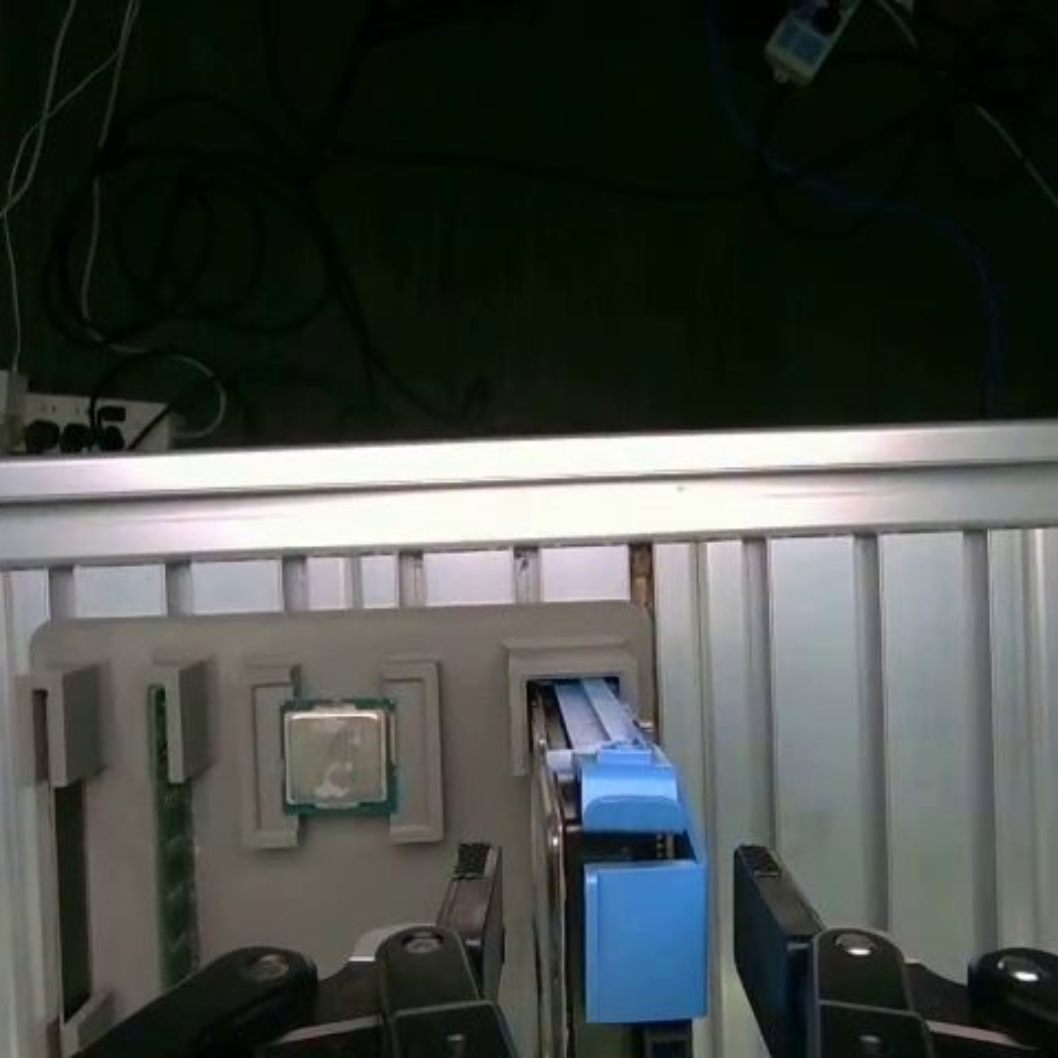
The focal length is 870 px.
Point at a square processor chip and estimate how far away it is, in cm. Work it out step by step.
Position in the image: (338, 757)
Edge pixels: (283, 757), (393, 757)
Size in pixels = 393 - 283 = 110 px
True size: about 3.5 cm
Distance = focal length * true size / size in pixels = 870 * 3.5 / 110 = 27.7 cm
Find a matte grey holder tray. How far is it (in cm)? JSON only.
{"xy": [126, 657], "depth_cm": 28.7}
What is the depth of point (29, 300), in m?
1.115
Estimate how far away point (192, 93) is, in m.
1.108
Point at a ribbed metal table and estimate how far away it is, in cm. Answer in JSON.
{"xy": [962, 662], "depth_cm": 30.7}
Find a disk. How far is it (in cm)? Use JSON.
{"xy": [635, 884], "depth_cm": 14.4}
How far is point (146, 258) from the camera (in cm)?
111.4
